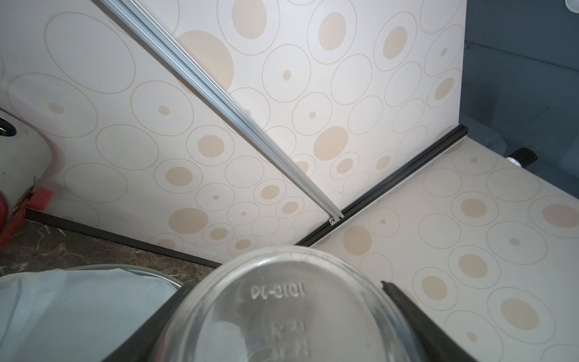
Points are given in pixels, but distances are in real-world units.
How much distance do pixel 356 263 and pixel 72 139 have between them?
805mm

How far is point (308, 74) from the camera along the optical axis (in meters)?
0.432

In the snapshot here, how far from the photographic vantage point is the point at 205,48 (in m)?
0.348

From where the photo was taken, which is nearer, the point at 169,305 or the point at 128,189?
the point at 169,305

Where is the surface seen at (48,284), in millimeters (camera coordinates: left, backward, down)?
(190, -160, 77)

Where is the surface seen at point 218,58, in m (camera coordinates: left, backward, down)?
(0.123, -0.364, -0.206)

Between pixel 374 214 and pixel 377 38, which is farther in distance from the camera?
pixel 374 214

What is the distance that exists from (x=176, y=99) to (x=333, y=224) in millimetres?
645

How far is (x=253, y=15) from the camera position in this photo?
0.340 metres

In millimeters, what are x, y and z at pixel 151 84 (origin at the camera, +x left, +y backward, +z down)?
(240, -358, -162)

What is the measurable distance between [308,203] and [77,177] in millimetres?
595

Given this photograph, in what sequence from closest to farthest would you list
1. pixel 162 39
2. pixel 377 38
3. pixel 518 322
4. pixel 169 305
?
pixel 169 305 < pixel 162 39 < pixel 377 38 < pixel 518 322

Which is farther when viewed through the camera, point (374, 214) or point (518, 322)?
point (374, 214)

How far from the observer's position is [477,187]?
0.616 metres

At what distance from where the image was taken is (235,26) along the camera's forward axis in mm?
342

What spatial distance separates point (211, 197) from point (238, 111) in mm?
261

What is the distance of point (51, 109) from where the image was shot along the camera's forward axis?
33.6 cm

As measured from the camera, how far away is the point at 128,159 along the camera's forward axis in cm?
42.9

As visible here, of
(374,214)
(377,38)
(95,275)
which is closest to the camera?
(95,275)

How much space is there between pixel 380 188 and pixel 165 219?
2.369ft

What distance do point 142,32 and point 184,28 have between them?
0.063 metres

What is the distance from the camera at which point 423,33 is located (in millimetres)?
454

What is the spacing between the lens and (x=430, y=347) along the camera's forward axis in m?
0.061
